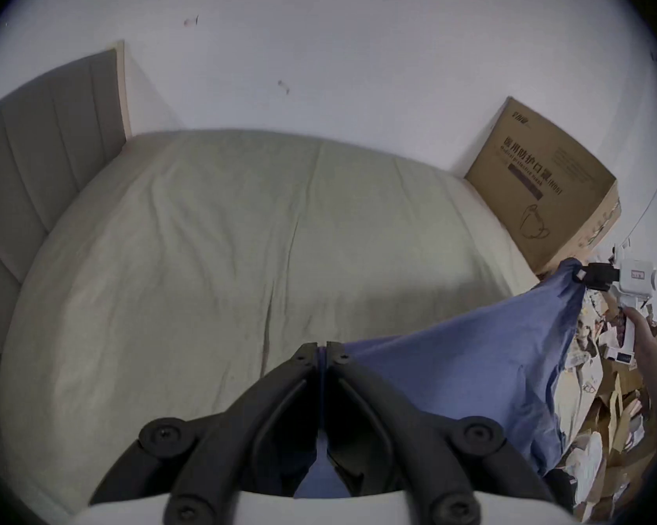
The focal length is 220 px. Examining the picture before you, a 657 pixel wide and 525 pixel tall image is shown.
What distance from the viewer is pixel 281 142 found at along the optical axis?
0.635m

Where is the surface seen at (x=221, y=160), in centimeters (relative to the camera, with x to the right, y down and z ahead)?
(-28.0, -26.8, 50.3)

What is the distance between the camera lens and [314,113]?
26.13 inches

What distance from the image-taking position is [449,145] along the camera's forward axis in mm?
808

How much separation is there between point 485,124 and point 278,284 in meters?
1.099

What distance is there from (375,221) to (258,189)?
10.78 inches

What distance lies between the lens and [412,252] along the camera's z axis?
0.462 meters

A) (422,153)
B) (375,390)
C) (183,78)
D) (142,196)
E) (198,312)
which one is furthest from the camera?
(422,153)

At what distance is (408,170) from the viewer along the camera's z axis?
74.7cm

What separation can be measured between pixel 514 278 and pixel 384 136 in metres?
0.683

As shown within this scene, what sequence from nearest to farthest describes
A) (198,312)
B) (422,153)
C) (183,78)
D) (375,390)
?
(375,390), (198,312), (183,78), (422,153)

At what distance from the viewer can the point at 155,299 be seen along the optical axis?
0.261 m

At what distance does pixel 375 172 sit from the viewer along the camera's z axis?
0.650 m

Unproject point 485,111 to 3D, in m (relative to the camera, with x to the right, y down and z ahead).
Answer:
(0.693, -0.645, 0.665)

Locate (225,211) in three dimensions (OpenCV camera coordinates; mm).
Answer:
(-200, -99, 397)

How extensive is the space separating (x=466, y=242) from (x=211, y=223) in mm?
639

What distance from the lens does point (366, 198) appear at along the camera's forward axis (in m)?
0.541

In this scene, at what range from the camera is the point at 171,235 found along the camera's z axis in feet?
1.085

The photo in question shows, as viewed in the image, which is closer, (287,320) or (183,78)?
(287,320)

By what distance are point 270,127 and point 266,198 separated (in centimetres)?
41.7

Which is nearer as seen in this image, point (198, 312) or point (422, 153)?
point (198, 312)

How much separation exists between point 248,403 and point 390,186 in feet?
2.148

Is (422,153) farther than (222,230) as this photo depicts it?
Yes
